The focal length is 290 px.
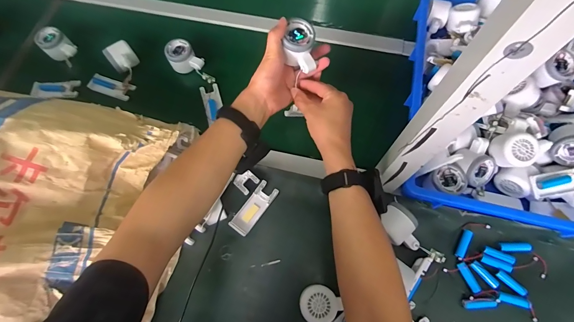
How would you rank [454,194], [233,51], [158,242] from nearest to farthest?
[158,242]
[454,194]
[233,51]

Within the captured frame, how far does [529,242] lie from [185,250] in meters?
0.619

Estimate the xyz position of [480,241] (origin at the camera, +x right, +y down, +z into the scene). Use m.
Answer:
(0.344, 0.144, 0.525)

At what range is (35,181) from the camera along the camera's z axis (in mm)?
422

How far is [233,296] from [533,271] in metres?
0.521

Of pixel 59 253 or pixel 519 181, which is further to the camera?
pixel 519 181

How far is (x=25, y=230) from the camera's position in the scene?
0.419 m

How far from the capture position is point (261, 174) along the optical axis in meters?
0.592

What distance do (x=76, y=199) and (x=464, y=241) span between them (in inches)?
25.80

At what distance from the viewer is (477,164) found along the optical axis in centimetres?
51.7

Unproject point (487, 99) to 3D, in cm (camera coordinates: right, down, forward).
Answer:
(18.0, -5.5, 26.5)

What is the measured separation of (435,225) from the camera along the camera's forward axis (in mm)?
546

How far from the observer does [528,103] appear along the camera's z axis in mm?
539

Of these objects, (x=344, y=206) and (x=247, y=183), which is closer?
(x=344, y=206)

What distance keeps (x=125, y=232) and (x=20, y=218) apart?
204 millimetres

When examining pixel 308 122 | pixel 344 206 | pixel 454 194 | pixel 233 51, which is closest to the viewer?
pixel 344 206

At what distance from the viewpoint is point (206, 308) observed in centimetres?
51.7

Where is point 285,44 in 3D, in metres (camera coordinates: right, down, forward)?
(-0.003, -0.180, 0.456)

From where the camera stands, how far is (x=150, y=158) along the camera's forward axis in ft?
1.647

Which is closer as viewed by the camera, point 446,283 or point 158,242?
point 158,242

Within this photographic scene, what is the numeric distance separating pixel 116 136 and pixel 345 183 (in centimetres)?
36.1

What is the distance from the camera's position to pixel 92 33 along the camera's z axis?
0.807 m

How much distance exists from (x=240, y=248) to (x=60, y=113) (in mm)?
368
